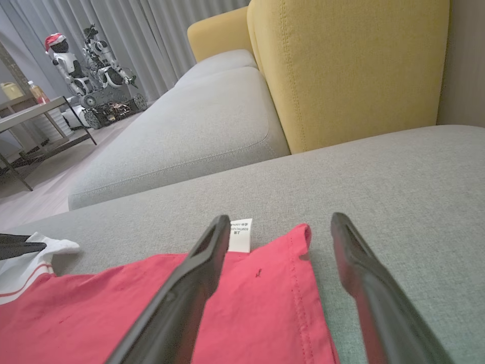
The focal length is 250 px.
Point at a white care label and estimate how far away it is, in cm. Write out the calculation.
Position in the image: (239, 225)
Opposite edges: (239, 251), (241, 219)
Size in the image = √((241 − 239)² + (251 − 219)²) = 32 px
True size ≈ 2.9 cm
Distance from the camera = focal length × true size / size in the image = 250 × 2.9 / 32 = 22.7 cm
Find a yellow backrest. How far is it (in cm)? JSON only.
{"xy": [350, 53], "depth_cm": 41.0}
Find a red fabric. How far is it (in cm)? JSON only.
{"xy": [64, 324], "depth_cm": 20.5}
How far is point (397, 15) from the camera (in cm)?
38.4
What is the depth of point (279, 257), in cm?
18.7
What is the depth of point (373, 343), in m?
0.065
